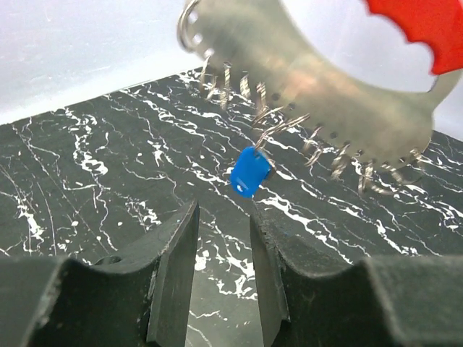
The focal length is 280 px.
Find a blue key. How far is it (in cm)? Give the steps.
Position in the image: (253, 168)
Edge pixels: (234, 189), (262, 154)
Span in pixels = sqrt((262 - 234)**2 + (189 - 154)**2) = 45 px
True span ~ 2.6 cm
Distance from the camera = focal length * true span / span in pixels = 280 * 2.6 / 45 = 16.2 cm
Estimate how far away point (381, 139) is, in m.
0.158
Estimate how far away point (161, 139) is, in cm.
44.6
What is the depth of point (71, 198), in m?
0.340
